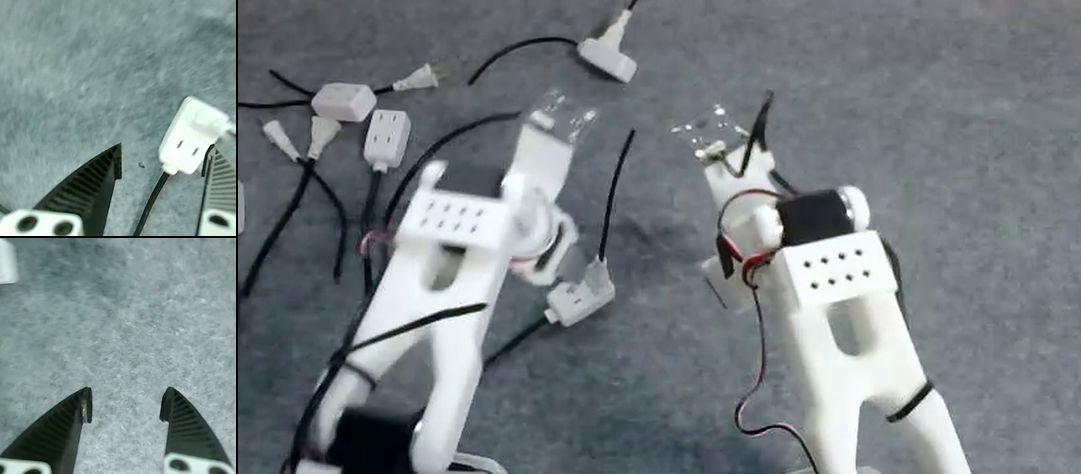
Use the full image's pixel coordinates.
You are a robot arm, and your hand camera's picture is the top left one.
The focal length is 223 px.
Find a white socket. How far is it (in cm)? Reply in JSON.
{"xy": [192, 138], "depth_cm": 15.0}
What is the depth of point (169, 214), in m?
0.188
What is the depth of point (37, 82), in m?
0.167
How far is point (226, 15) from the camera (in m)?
0.138
